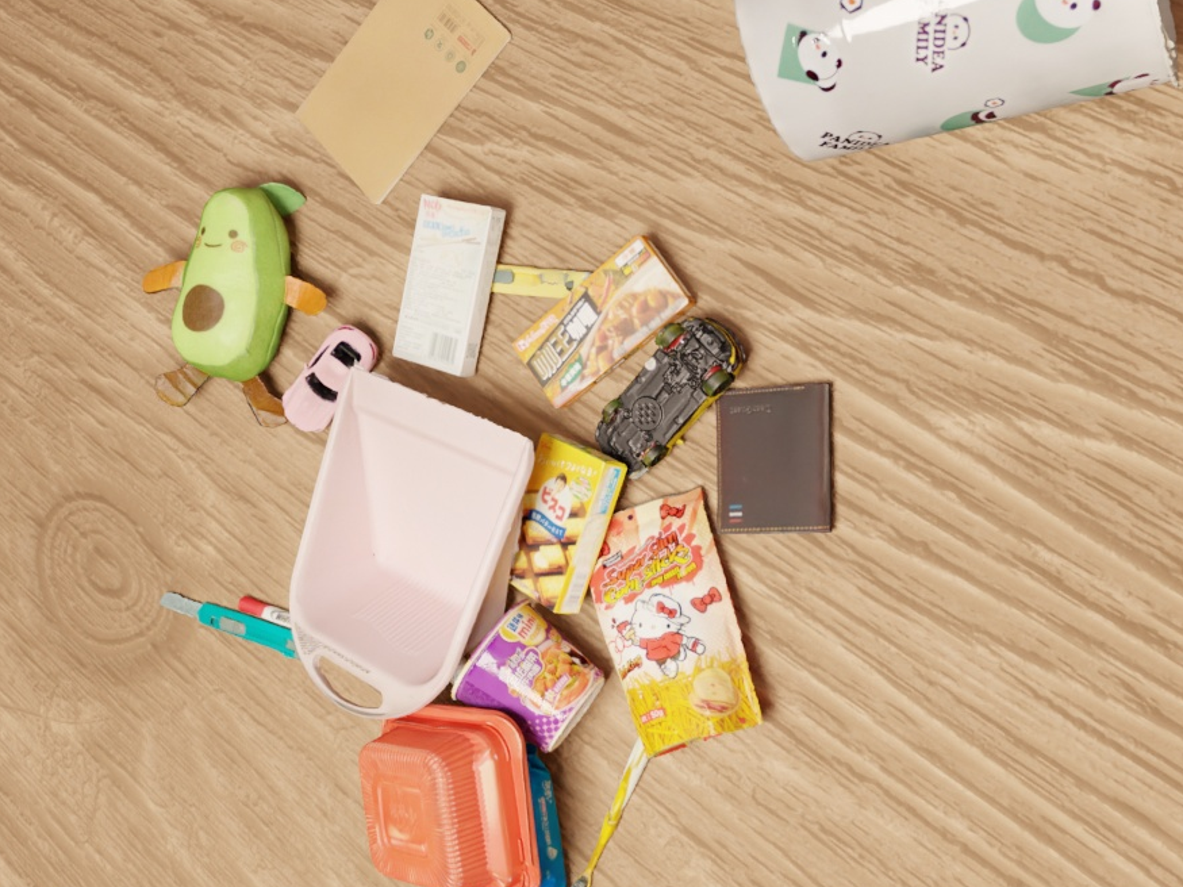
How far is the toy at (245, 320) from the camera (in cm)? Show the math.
Edges: (267, 182), (267, 427)
Physical size ~ 24.8 cm
Size in the image = 427 - 182 = 245 px
Focal length ~ 1240 px
Distance from the camera = focal length * physical size / size in the image = 1240 * 24.8 / 245 = 125.5 cm
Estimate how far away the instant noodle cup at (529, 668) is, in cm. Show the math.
Edges: (480, 644), (581, 719)
Physical size ~ 10.9 cm
Size in the image = sqrt((581 - 480)**2 + (719 - 644)**2) = 126 px
Distance from the camera = focal length * physical size / size in the image = 1240 * 10.9 / 126 = 107.3 cm
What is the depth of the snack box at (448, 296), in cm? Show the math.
Edges: (464, 202), (432, 368)
Physical size ~ 15.8 cm
Size in the image = sqrt((464 - 432)**2 + (368 - 202)**2) = 169 px
Distance from the camera = focal length * physical size / size in the image = 1240 * 15.8 / 169 = 115.9 cm
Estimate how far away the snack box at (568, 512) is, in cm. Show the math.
Edges: (588, 448), (534, 601)
Physical size ~ 14.2 cm
Size in the image = sqrt((588 - 534)**2 + (601 - 448)**2) = 162 px
Distance from the camera = focal length * physical size / size in the image = 1240 * 14.2 / 162 = 108.7 cm
